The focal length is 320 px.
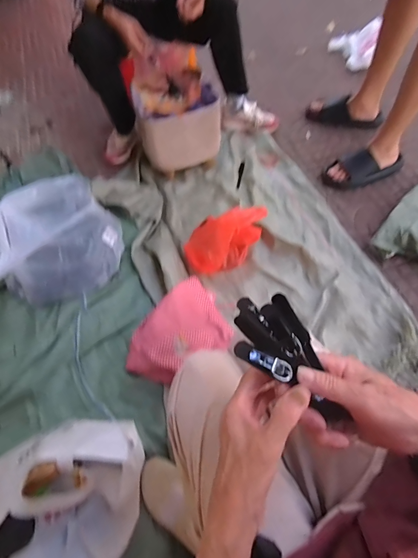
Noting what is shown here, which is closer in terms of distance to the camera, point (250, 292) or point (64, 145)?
point (250, 292)

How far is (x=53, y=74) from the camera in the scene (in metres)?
1.469

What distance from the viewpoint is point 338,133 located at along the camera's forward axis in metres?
1.218

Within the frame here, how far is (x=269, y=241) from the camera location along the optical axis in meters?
0.970

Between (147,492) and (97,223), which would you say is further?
(97,223)

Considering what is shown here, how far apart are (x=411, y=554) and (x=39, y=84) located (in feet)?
6.171

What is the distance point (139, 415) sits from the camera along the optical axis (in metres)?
0.764

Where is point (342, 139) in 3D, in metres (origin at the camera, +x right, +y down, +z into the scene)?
(0.507, -0.526, 1.216)

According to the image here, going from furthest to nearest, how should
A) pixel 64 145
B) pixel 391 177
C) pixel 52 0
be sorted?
pixel 52 0 > pixel 64 145 > pixel 391 177

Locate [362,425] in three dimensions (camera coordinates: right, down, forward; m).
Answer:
(0.138, 0.131, 0.289)

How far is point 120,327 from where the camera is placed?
34.42 inches

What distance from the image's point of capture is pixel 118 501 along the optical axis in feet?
1.998

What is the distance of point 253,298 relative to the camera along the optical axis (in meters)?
0.909

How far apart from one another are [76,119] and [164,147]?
57.4cm

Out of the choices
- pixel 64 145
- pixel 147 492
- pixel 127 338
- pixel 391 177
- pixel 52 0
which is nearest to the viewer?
pixel 147 492

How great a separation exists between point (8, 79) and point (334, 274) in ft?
5.624

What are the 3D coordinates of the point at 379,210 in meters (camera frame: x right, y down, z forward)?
(0.549, -0.221, 1.038)

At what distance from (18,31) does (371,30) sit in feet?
5.741

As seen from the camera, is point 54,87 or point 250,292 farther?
point 54,87

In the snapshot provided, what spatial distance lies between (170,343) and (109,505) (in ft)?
1.119

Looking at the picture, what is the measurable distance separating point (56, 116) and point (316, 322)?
1.309 metres

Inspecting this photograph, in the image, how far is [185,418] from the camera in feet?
1.340

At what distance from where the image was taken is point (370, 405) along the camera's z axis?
0.902 ft
